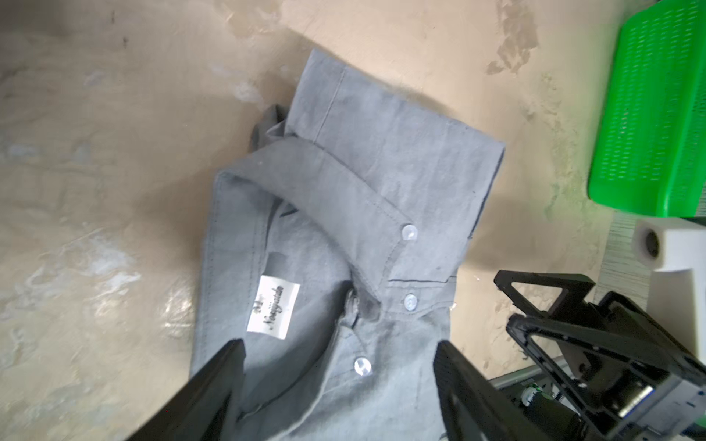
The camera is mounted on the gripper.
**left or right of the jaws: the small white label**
left

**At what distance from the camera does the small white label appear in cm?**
15.5 cm

